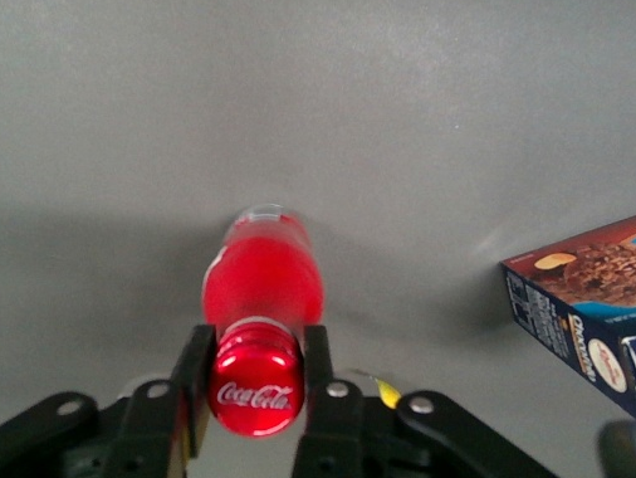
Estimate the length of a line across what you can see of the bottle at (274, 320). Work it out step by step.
Real span ≈ 3.8 cm
Edges: (208, 320), (318, 320)
Span in the image = 318 - 208 = 110 px
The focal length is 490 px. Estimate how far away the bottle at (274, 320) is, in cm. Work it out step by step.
Distance = focal length · real span / span in the image = 490 · 3.8 / 110 = 16.9 cm
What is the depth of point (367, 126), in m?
0.277
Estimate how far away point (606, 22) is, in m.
0.274
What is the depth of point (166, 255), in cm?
28.3
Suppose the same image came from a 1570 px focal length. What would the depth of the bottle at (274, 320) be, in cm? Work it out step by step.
Distance = focal length · real span / span in the image = 1570 · 3.8 / 110 = 54.2 cm
